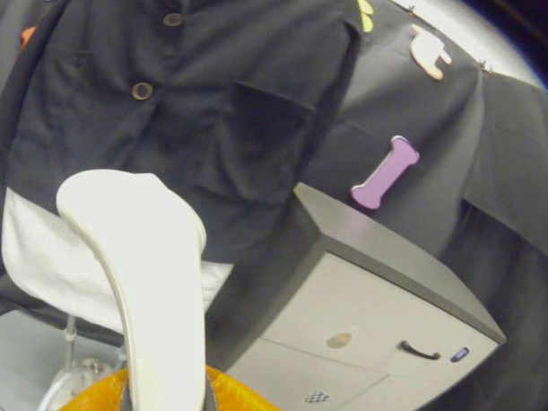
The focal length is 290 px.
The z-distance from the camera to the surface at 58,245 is 29cm.
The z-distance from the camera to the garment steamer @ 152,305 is 10cm.
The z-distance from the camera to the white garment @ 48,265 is 29cm.
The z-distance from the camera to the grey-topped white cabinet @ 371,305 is 31cm.
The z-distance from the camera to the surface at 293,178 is 37cm.
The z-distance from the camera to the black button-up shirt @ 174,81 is 29cm.
